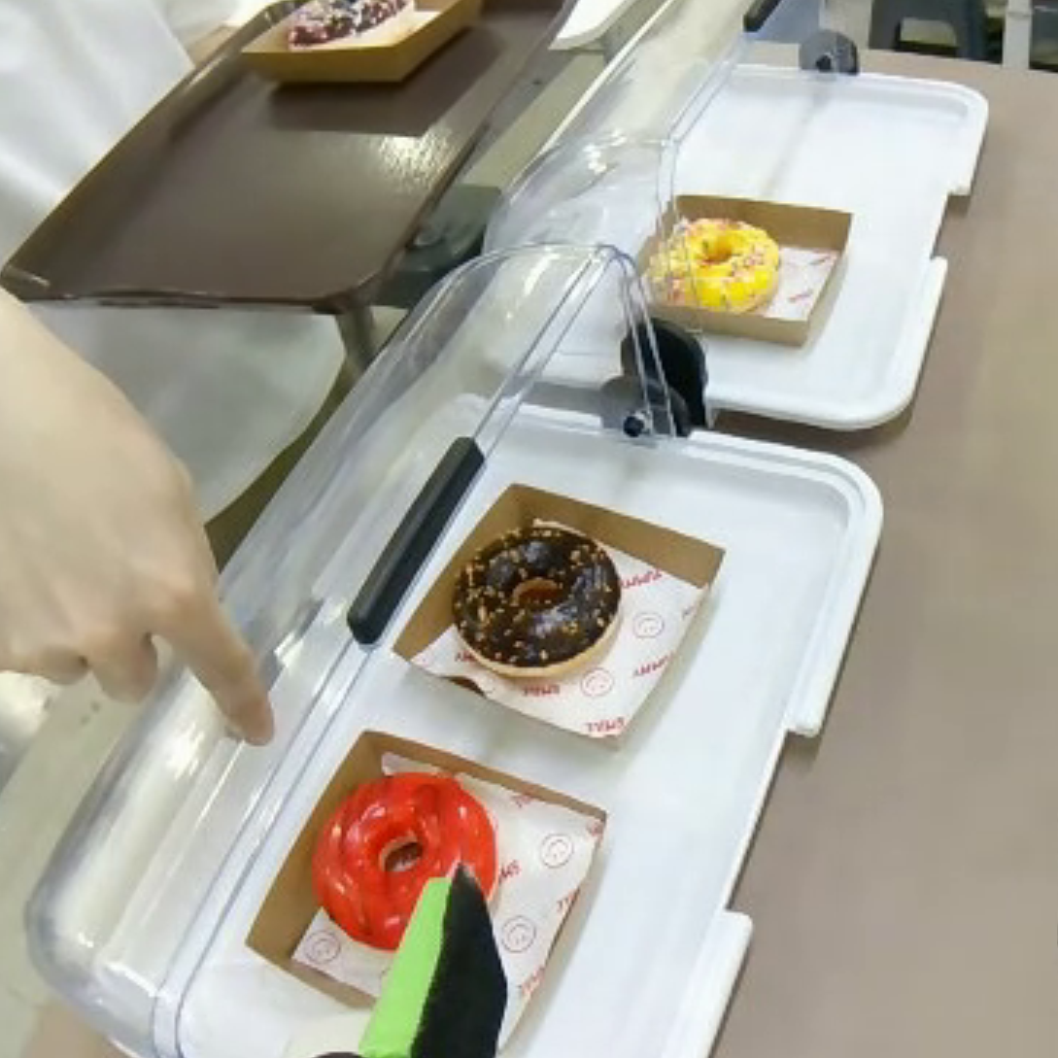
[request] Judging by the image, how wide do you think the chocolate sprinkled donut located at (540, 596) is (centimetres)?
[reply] Probably around 8.9 cm.
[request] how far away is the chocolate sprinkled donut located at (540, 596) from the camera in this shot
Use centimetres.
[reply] 56.9 cm or so.
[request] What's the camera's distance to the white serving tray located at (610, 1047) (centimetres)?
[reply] That's 44.3 cm.
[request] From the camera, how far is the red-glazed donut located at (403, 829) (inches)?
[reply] It's roughly 19.1 in from the lens.
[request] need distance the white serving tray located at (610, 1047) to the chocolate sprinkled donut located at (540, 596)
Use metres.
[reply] roughly 0.242 m
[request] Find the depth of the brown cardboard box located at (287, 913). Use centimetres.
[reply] The brown cardboard box located at (287, 913) sits about 47.8 cm away.
